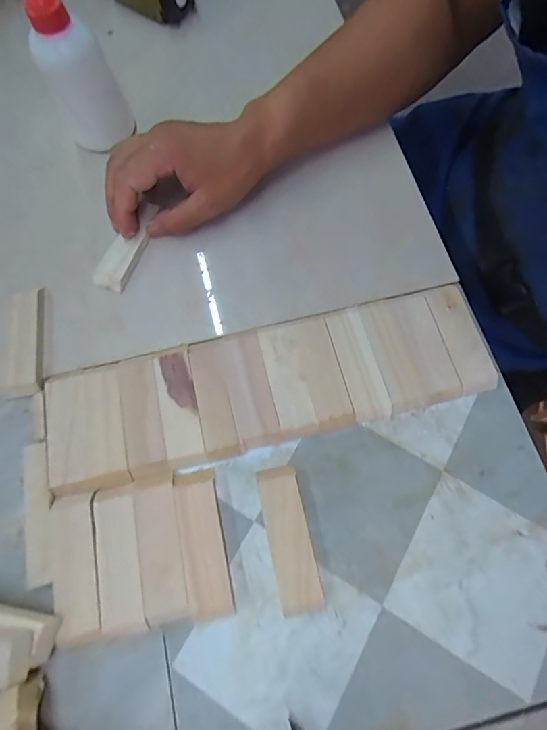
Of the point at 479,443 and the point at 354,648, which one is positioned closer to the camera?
the point at 354,648

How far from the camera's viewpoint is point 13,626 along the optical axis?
241 mm

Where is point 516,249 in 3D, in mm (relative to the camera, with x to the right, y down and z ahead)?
(222, -105, 346)

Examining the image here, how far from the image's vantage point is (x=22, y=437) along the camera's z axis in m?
0.302

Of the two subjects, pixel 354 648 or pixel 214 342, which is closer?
pixel 354 648

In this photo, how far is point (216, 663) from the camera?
25.5cm

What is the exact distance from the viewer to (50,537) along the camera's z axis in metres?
0.275

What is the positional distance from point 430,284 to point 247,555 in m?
0.273

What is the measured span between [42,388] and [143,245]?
151mm

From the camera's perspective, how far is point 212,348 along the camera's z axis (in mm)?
319

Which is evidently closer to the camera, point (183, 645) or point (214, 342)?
point (183, 645)

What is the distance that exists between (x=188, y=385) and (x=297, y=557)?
153 mm

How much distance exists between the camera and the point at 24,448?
295 mm

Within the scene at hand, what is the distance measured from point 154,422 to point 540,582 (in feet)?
1.001

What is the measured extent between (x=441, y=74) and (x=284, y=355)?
324 mm

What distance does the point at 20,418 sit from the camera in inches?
12.10

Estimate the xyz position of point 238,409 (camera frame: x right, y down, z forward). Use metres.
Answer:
(-0.028, 0.036, 0.301)

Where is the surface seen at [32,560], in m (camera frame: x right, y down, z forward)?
(-0.173, 0.140, 0.272)

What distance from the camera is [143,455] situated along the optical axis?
11.51 inches

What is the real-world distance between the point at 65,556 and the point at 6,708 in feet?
0.269

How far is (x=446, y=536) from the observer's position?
277 millimetres
